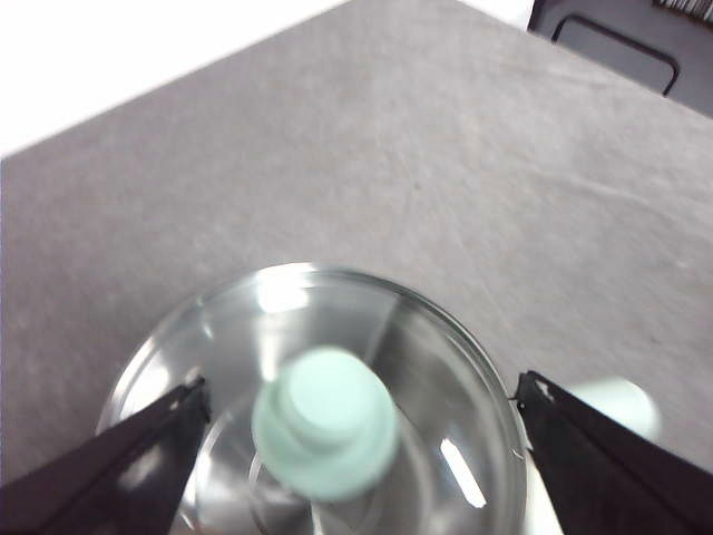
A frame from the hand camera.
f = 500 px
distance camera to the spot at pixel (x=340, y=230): 451 mm.
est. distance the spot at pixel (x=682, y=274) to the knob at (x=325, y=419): 435 mm.
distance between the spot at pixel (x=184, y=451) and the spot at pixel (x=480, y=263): 368 mm.
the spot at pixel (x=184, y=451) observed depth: 108 mm.
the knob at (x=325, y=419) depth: 153 mm.
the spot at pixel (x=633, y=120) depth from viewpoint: 610 mm.
